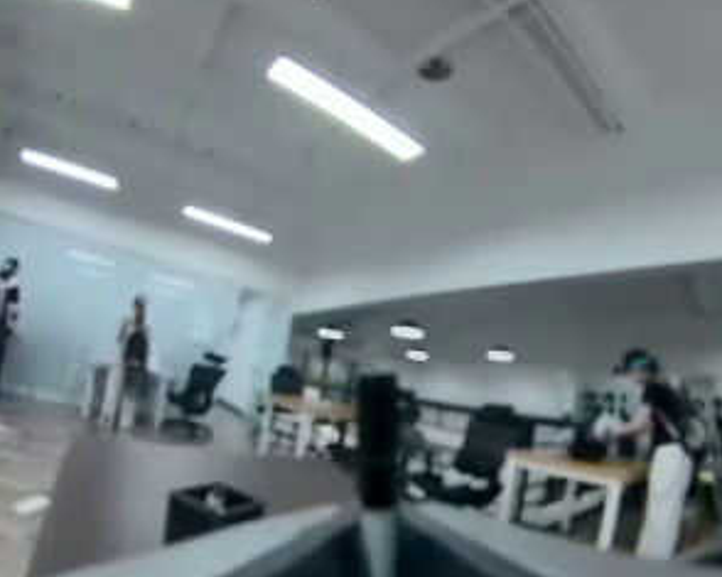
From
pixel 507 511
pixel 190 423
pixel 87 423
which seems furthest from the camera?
pixel 190 423

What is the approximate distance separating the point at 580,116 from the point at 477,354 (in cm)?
424.0

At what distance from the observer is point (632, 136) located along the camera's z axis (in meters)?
2.478

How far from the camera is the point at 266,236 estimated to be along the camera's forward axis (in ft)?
16.510

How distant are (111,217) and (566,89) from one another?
18.558ft

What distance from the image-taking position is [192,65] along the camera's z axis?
3.181 m

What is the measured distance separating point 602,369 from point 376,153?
5.015 m

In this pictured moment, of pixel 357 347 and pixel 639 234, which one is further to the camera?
pixel 357 347

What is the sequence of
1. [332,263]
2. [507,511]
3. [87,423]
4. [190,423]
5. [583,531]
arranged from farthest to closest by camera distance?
[332,263]
[190,423]
[87,423]
[583,531]
[507,511]

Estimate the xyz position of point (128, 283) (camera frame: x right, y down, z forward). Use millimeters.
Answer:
(-3313, -118, 4833)

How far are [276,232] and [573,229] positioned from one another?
4.771m

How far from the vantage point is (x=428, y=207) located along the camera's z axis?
165.67 inches

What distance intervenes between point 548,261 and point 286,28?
2.836 meters

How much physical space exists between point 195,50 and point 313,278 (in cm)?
361.6

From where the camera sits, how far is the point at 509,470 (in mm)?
2166

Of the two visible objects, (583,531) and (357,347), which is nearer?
(583,531)

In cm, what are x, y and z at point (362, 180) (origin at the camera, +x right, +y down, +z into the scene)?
(1.2, -143.1, 482.0)

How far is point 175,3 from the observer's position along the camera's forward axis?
8.141ft

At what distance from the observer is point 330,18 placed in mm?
2514

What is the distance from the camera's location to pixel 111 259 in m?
4.734

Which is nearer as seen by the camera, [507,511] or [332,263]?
[507,511]

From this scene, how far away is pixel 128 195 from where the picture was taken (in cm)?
496.8

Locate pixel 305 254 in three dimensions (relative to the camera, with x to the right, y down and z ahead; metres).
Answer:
(-0.967, -0.608, 6.448)
